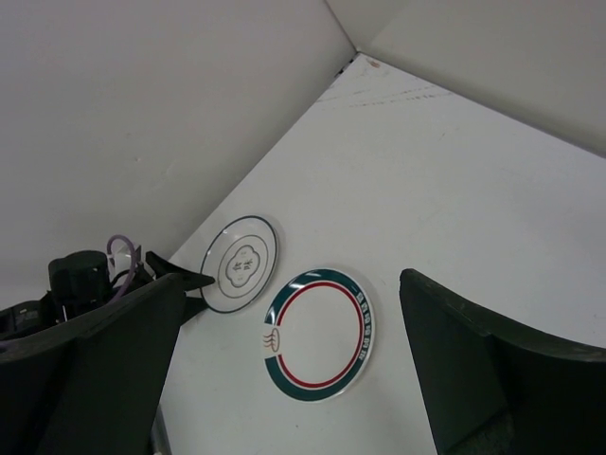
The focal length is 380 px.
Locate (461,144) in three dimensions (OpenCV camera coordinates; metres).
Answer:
(0.217, -0.119, 0.516)

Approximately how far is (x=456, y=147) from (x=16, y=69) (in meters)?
0.647

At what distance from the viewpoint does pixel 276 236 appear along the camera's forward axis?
25.13 inches

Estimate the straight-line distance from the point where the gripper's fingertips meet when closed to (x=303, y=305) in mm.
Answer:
407

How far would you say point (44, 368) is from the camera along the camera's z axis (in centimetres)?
6.9

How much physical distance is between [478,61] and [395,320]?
34.3 cm

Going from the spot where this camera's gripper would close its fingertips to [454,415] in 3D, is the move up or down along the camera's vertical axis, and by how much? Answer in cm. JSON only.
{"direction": "down", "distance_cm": 2.9}

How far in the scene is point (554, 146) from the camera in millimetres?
443

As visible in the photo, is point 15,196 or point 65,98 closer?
point 65,98

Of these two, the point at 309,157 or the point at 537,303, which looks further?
the point at 309,157

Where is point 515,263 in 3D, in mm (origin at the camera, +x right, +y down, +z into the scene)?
(234, 38, 413)

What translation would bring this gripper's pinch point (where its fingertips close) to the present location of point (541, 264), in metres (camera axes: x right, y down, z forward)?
(0.259, 0.018, 0.250)

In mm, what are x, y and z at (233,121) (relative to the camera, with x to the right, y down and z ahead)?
(-144, -218, 751)

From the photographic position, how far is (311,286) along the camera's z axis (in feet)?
1.804

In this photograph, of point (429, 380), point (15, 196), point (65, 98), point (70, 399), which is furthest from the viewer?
point (15, 196)

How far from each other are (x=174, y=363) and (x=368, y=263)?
1.299ft

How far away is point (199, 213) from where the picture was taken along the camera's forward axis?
2.755 feet

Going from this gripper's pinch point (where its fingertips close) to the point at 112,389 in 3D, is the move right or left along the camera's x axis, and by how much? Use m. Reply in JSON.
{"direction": "left", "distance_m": 0.043}

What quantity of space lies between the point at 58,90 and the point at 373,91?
0.518 meters

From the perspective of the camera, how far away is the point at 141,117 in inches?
26.11

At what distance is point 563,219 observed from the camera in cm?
40.4

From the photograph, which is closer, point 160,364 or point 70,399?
point 70,399

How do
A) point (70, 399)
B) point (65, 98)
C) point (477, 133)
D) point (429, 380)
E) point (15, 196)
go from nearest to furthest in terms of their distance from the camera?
point (70, 399) → point (429, 380) → point (477, 133) → point (65, 98) → point (15, 196)

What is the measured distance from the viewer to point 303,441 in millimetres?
464

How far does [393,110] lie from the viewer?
0.618 meters

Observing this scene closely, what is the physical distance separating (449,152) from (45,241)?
2.412ft

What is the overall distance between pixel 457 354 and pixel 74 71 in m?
0.686
